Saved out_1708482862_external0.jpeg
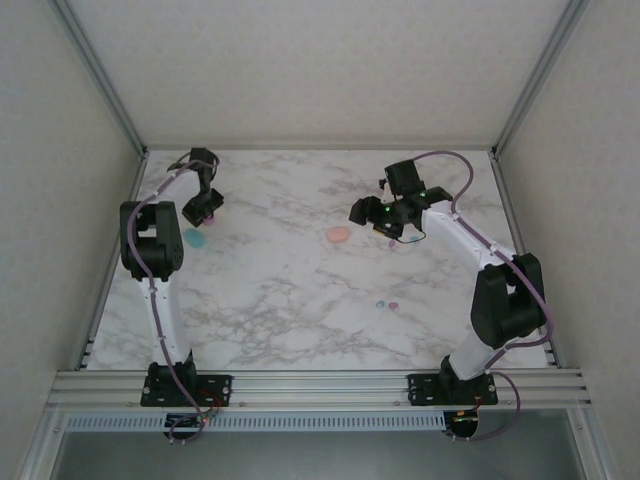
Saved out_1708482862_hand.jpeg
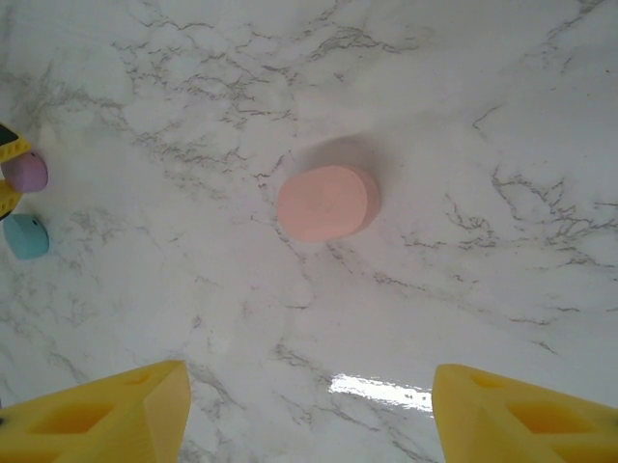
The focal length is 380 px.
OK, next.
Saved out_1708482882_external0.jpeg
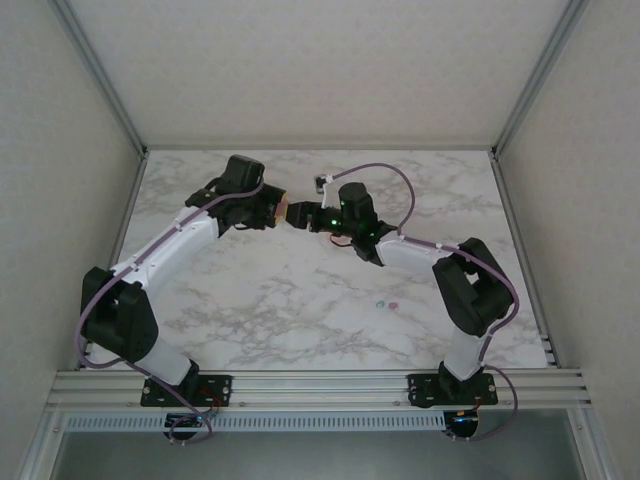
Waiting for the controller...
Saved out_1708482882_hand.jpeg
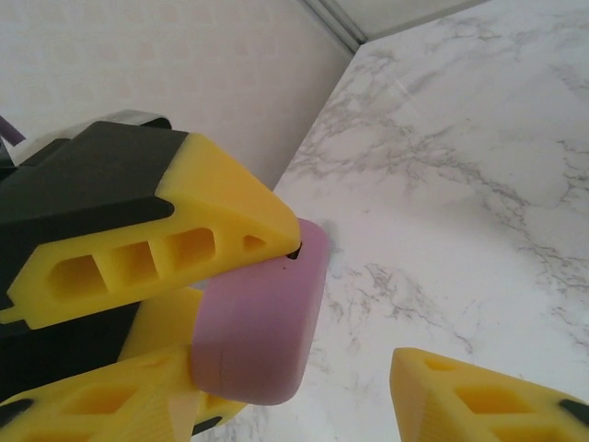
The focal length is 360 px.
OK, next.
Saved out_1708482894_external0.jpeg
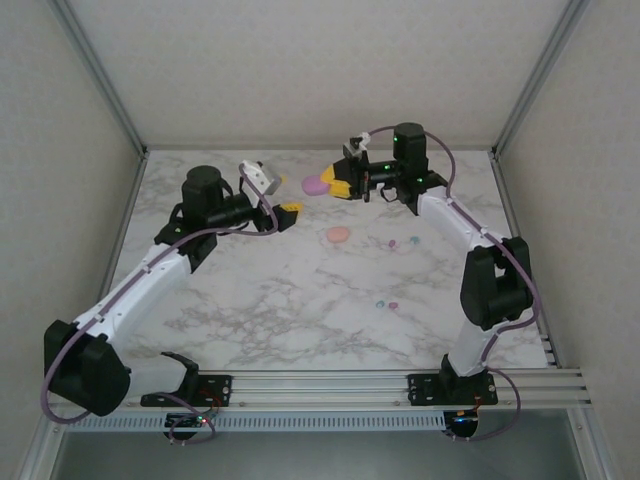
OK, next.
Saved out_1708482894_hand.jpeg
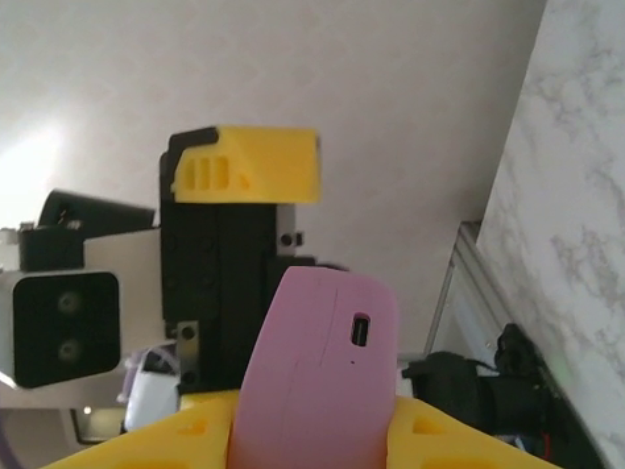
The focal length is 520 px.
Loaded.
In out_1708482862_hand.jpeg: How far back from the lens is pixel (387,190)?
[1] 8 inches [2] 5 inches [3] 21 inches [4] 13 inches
[1] 8 inches
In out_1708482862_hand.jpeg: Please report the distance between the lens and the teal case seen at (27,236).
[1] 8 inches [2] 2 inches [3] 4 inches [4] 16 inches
[4] 16 inches
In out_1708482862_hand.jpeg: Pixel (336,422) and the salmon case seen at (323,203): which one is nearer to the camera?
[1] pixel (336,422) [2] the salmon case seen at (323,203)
[2] the salmon case seen at (323,203)
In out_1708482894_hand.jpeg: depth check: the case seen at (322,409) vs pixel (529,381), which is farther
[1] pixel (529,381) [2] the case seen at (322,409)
[1] pixel (529,381)
